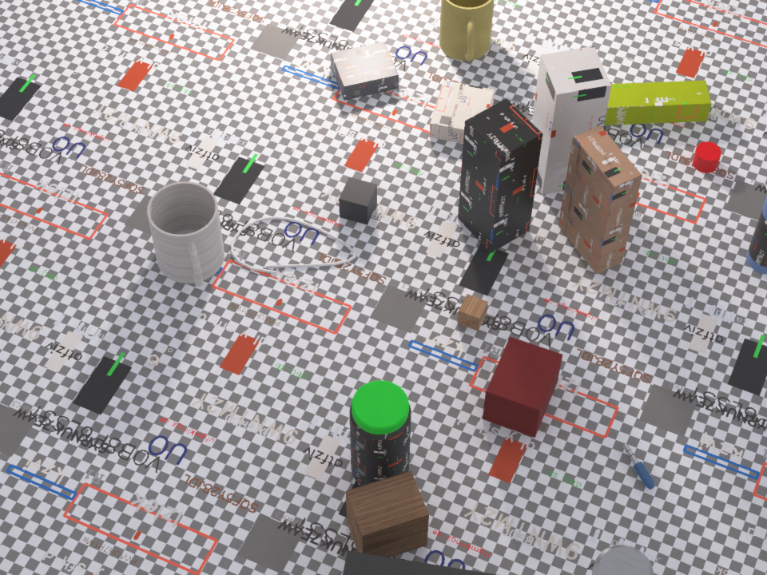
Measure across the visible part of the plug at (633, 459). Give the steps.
Real size ≈ 6.4 cm
Edges: (624, 444), (652, 488)
Apparent size = √((652 - 624)² + (488 - 444)²) = 52 px
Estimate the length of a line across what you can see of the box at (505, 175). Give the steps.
Real size ≈ 9.6 cm
Edges: (461, 170), (535, 180)
Apparent size = √((535 - 461)² + (180 - 170)²) = 75 px
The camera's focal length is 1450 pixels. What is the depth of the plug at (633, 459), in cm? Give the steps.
Depth = focal length × real size / apparent size = 1450 × 6.4 / 52 = 178.5 cm
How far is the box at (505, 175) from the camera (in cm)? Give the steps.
Depth = focal length × real size / apparent size = 1450 × 9.6 / 75 = 185.6 cm
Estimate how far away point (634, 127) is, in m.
2.053
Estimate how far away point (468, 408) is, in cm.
178.3
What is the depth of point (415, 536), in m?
1.645
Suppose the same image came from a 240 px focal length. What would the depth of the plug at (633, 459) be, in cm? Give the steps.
Depth = focal length × real size / apparent size = 240 × 6.4 / 52 = 29.5 cm
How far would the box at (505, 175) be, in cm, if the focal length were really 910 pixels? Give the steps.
Depth = focal length × real size / apparent size = 910 × 9.6 / 75 = 116.5 cm
